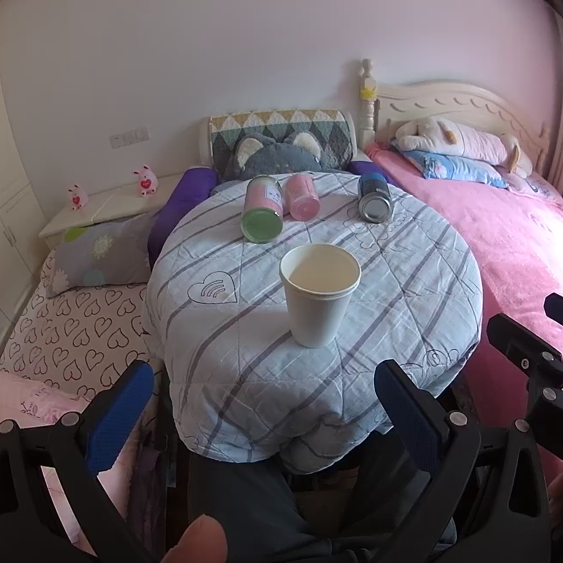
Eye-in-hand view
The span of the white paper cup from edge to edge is 65 mm.
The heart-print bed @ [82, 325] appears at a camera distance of 886 mm.
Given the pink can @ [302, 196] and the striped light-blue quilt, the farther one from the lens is the pink can.
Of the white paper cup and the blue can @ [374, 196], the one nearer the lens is the white paper cup.
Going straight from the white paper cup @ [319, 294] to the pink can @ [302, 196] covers 270 mm.
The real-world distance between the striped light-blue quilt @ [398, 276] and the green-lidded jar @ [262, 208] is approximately 221 mm.
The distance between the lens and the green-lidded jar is 385 mm.
